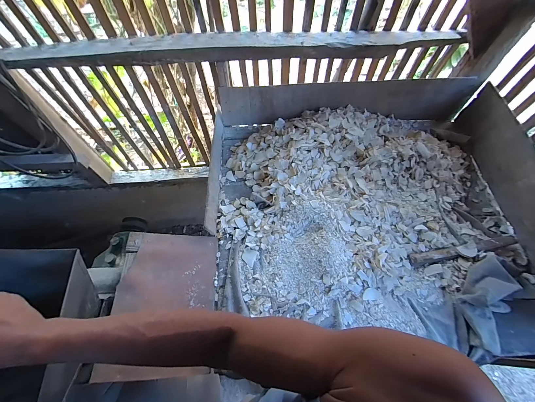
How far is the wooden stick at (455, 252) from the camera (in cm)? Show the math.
Edge pixels: (410, 261), (516, 240)
Real size ≈ 28.9 cm
Size in pixels = √((516 − 410)² + (261 − 240)²) = 108 px
Focal length ≈ 230 px
Depth = focal length × real size / size in pixels = 230 × 28.9 / 108 = 61.5 cm
